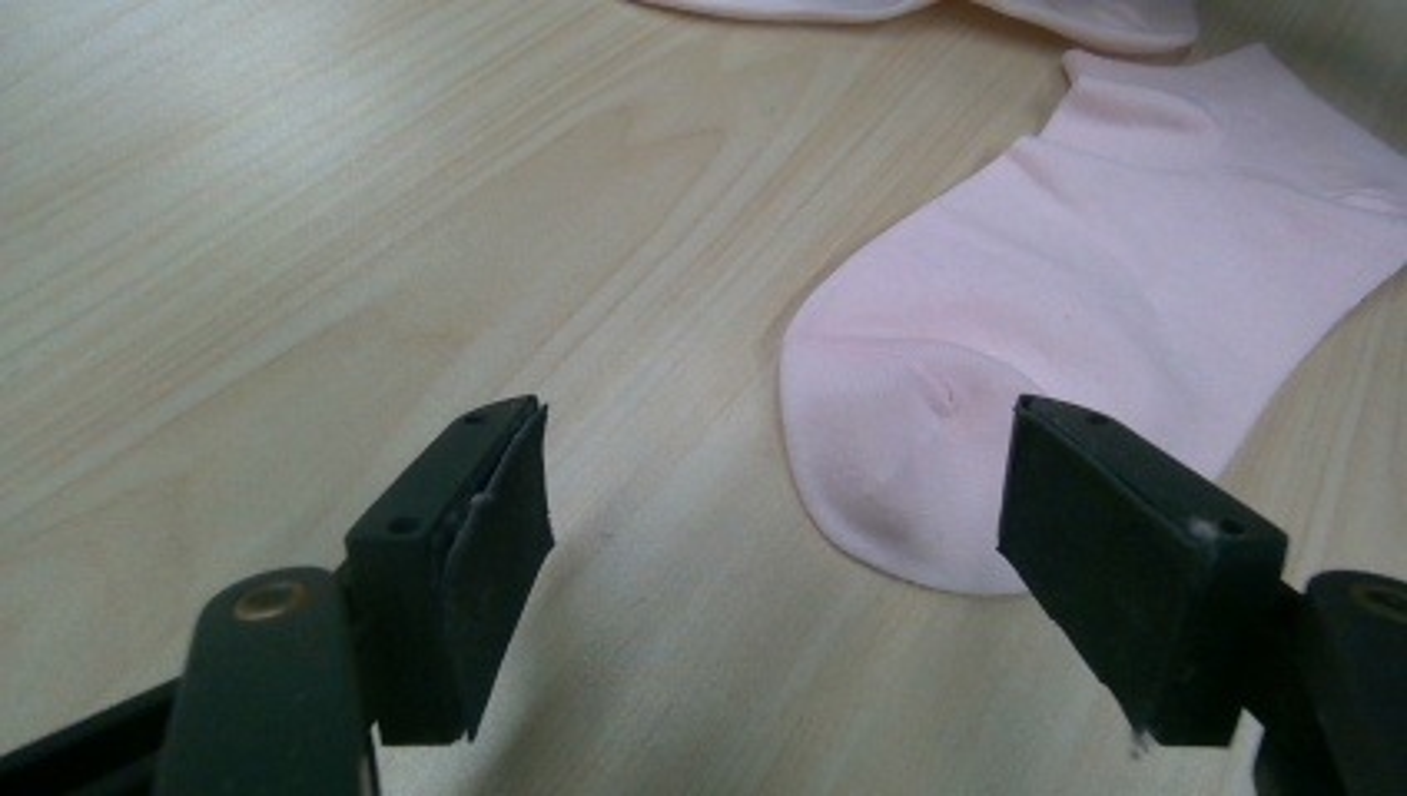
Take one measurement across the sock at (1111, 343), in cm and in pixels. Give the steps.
Real span ≈ 8.2 cm
Opposite edges: (966, 184), (1223, 465)
Span in pixels = √((1223 - 966)² + (465 - 184)²) = 381 px
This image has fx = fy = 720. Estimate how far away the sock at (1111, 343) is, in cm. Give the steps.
Distance from the camera = focal length · real span / span in pixels = 720 · 8.2 / 381 = 15.5 cm
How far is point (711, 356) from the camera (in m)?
0.147
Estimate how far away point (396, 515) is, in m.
0.068
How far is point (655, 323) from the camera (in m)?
0.150
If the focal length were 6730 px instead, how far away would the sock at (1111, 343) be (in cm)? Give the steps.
Distance from the camera = focal length · real span / span in pixels = 6730 · 8.2 / 381 = 144.8 cm
